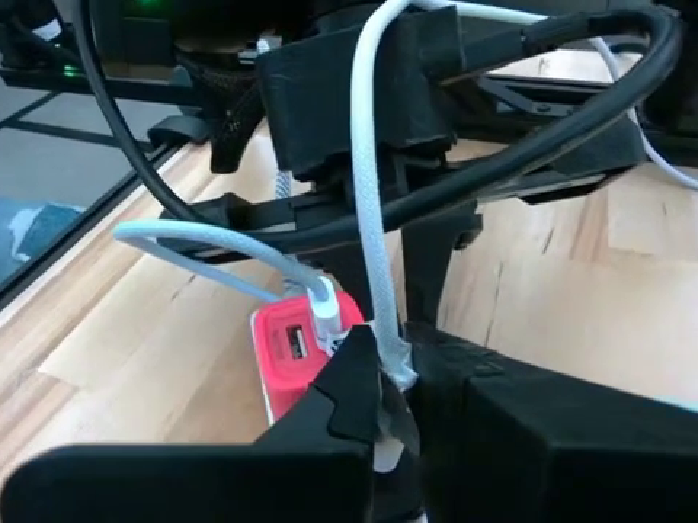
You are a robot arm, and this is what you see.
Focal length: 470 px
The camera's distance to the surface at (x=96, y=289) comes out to 237 millimetres.
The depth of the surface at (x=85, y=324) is 222 millimetres.
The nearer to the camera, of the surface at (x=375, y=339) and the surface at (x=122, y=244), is the surface at (x=375, y=339).
